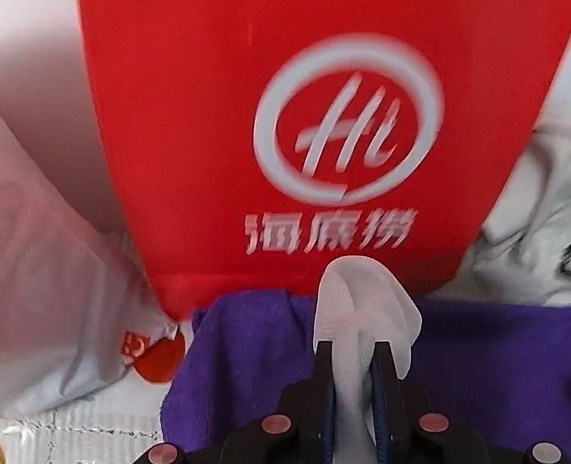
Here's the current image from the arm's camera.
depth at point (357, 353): 109 millimeters
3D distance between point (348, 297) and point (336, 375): 43 millimeters
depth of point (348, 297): 140 millimeters
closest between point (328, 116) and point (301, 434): point (301, 434)
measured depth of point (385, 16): 120 millimeters
